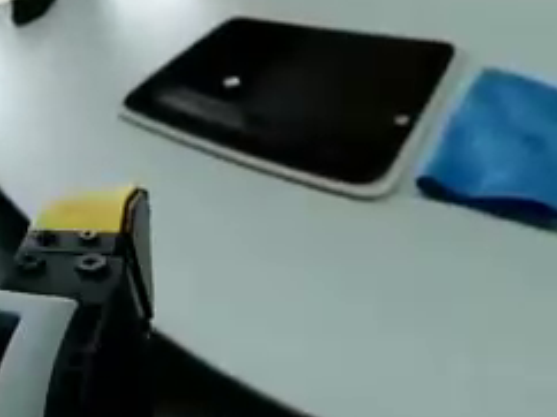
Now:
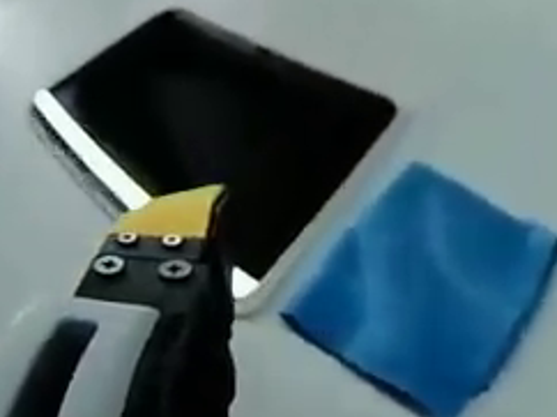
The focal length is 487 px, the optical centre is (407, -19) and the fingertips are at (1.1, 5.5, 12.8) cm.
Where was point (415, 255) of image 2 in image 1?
[507, 122]
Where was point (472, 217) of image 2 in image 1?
[539, 94]
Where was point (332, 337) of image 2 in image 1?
[465, 184]
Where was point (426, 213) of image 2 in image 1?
[504, 96]
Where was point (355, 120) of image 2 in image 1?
[431, 54]
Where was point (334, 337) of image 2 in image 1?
[467, 183]
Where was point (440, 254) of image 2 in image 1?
[525, 118]
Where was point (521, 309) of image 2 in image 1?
out of view
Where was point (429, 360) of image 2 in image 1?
[544, 179]
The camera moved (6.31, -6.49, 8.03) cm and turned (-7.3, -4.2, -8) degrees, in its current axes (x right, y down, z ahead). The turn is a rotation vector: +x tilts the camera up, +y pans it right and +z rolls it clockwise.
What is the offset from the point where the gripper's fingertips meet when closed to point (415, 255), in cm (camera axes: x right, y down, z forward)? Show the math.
In image 1: (507, 122)
Lens distortion: too large to triangulate
Depth by eye: about 18.7 cm
Right of the camera: about 0.3 cm
Down from the camera: about 11.8 cm
Offset = (right, down, depth) - fingertips = (0.3, 11.8, 18.7) - (1.1, 5.5, 12.8) = (-0.8, 6.3, 5.9) cm
If I closed now, would that point be between the fingertips? no
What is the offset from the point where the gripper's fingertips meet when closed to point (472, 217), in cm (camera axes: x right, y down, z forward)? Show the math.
In image 1: (539, 94)
Lens distortion: too large to triangulate
Depth by eye: about 20.3 cm
Right of the camera: about 3.0 cm
Down from the camera: about 10.8 cm
Offset = (right, down, depth) - fingertips = (3.0, 10.8, 20.3) - (1.1, 5.5, 12.8) = (1.9, 5.3, 7.5) cm
If I closed now, would that point be between the fingertips? no
